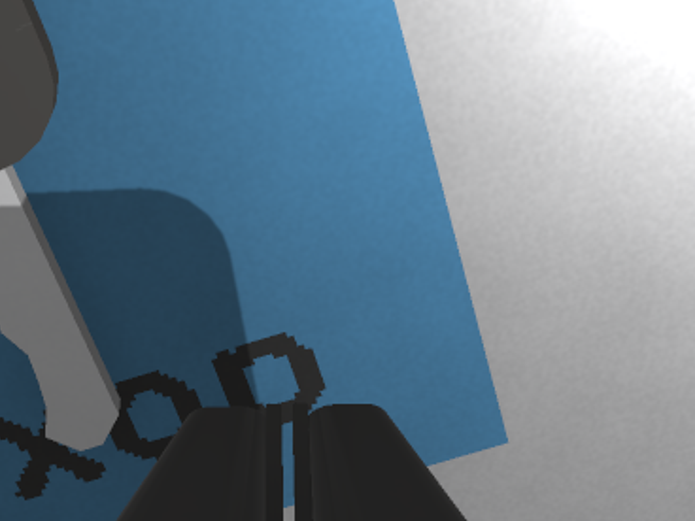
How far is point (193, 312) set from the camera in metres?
0.112

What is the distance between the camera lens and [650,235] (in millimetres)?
115

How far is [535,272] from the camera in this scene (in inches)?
4.54

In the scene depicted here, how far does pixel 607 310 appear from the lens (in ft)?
0.389

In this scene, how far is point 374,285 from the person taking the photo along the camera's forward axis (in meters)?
0.113

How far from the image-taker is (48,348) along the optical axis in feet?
0.355

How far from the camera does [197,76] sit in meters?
0.100

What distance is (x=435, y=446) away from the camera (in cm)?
12.4

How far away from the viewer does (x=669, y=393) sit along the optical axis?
0.125 m
